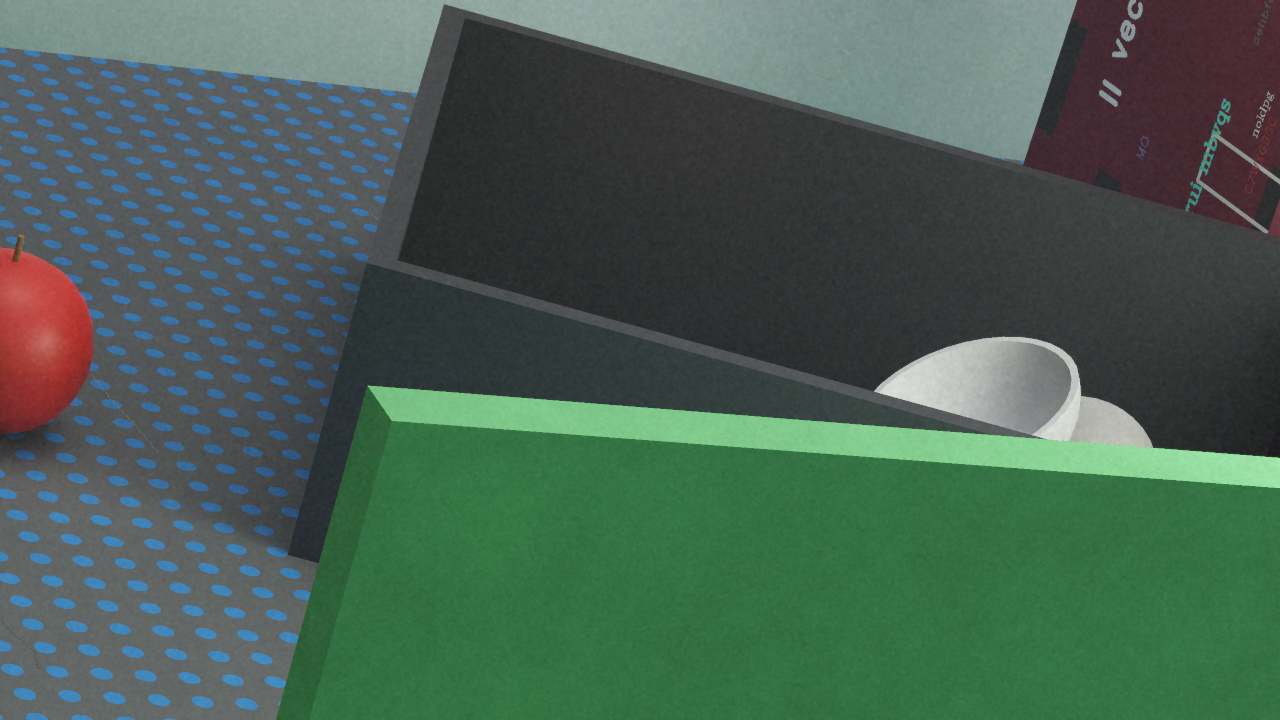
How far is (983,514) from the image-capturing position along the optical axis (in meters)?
1.29

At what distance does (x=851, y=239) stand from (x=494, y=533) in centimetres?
72.7

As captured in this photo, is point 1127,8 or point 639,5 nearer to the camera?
point 1127,8

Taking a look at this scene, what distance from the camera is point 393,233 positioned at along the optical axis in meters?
1.67

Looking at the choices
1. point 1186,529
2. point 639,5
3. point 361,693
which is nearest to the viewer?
point 361,693

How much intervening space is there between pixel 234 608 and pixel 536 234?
1.160 ft

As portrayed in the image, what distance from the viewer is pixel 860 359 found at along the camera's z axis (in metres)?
1.96

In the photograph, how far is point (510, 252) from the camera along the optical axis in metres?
1.95

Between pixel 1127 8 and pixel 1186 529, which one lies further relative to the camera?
pixel 1127 8

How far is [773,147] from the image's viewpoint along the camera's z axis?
1922mm

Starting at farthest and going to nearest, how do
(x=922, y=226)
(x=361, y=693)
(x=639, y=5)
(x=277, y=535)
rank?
(x=639, y=5)
(x=922, y=226)
(x=277, y=535)
(x=361, y=693)

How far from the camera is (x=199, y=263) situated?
1.91 metres

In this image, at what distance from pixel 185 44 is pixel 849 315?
500 mm

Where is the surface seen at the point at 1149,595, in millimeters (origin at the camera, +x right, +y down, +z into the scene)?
(147, 68, 1324)

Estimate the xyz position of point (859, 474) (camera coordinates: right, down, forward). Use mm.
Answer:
(61, 32, 1264)

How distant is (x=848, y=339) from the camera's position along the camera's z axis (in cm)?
195.4

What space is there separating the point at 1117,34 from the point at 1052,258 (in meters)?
0.15

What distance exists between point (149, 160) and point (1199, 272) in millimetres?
456

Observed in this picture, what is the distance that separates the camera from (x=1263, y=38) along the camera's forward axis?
1.96m

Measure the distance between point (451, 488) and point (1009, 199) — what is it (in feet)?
2.45

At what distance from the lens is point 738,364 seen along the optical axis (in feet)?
5.41

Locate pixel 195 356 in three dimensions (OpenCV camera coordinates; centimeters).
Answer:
(-17.7, -0.1, 182.2)
